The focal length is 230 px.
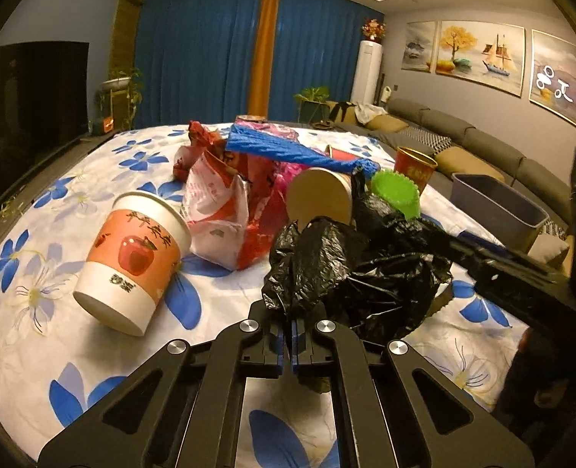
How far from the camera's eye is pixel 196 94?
8.413 feet

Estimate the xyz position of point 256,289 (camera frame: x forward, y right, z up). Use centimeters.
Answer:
(17.7, -2.4, -4.3)

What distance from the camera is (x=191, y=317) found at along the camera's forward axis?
0.483 ft

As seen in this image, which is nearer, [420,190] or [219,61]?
[420,190]

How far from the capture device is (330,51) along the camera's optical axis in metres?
2.549

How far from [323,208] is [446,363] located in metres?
0.182

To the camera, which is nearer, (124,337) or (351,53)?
(124,337)

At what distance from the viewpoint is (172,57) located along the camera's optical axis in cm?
213.4

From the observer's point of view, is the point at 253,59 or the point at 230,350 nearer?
the point at 230,350

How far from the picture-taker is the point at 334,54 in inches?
101.48

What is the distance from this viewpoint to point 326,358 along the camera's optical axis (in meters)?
0.069

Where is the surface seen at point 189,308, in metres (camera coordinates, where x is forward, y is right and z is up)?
(0.153, -0.072, -0.055)

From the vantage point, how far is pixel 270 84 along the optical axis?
271.8 cm

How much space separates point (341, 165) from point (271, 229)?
99 mm

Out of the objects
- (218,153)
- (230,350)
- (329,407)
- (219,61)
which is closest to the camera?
(230,350)

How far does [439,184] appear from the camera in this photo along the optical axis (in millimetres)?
1339

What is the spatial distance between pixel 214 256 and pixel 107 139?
196.5 cm

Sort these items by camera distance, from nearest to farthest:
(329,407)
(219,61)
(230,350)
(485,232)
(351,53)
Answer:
1. (230,350)
2. (329,407)
3. (485,232)
4. (219,61)
5. (351,53)

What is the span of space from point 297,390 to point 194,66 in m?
3.427

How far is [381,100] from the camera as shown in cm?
279.2

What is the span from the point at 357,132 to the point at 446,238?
232.0cm

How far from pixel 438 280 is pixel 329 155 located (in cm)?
22.4

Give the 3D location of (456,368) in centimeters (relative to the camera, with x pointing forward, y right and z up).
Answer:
(12.3, 13.4, -10.9)
